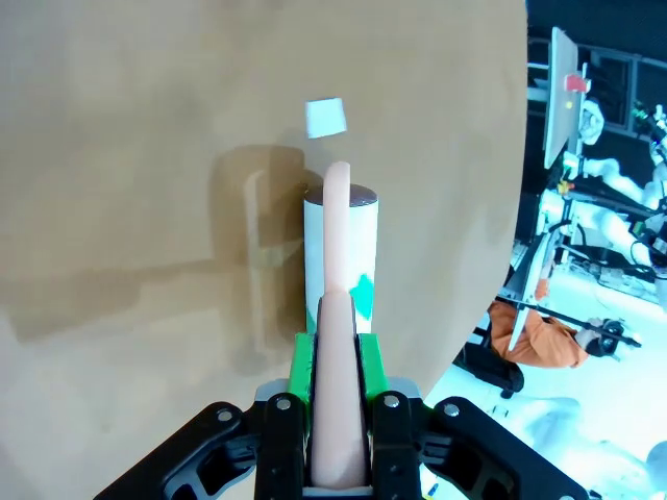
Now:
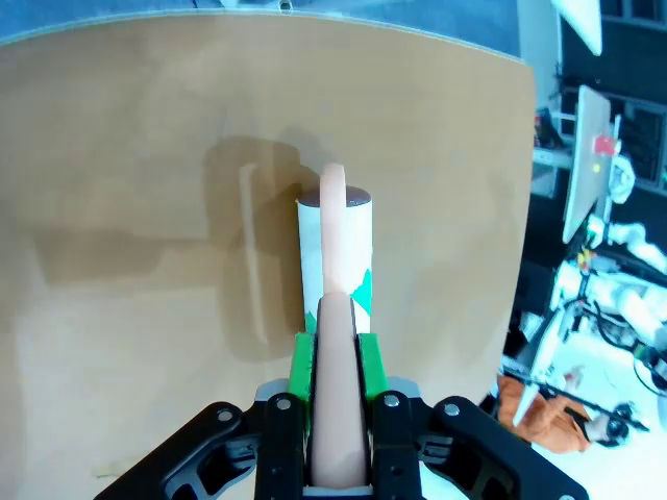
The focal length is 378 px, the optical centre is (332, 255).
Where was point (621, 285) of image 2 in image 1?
[602, 209]
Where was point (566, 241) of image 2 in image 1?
[547, 166]
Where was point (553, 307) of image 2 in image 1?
[539, 232]
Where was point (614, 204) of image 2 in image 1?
[585, 145]
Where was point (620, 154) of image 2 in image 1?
[589, 98]
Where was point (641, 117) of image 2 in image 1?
[607, 64]
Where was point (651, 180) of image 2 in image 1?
[620, 123]
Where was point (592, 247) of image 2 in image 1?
[569, 179]
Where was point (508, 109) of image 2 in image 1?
[511, 21]
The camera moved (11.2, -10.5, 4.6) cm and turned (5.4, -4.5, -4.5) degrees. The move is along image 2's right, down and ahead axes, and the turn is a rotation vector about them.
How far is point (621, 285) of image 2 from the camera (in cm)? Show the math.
In image 1: (602, 209)
Lens distortion: too large to triangulate
Estimated depth ≈ 121.2 cm
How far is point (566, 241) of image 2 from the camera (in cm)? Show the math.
In image 1: (547, 166)
Lens distortion: too large to triangulate
Estimated depth ≈ 123.5 cm
